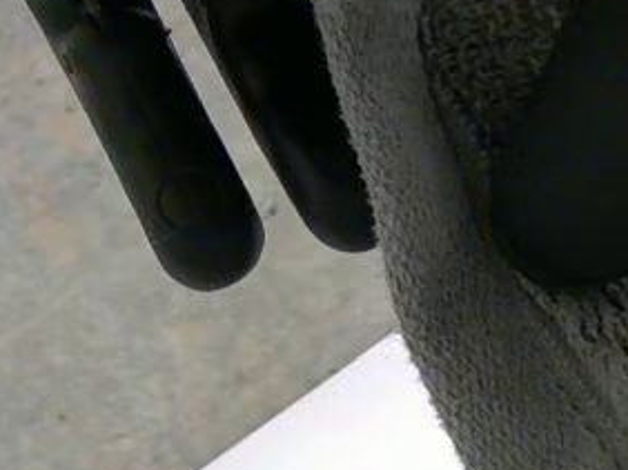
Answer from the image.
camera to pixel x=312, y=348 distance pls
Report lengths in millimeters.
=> Its depth is about 518 mm.
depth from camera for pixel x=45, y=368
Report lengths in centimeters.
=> It's about 48.8 cm away.
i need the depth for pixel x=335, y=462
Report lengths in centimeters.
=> 40.1 cm.
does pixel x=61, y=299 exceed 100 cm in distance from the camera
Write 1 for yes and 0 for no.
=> 0
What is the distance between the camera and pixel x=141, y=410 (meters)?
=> That's 0.498 m.
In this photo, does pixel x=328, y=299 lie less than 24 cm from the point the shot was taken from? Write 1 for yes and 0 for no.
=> 0
